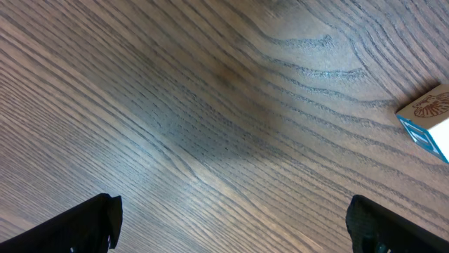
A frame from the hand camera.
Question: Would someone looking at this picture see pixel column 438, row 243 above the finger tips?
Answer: no

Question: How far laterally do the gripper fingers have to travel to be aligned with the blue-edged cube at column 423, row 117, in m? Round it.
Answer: 0.11 m right

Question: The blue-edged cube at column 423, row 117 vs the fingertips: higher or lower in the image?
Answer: higher

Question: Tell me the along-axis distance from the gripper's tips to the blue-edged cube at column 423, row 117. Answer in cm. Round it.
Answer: 5 cm

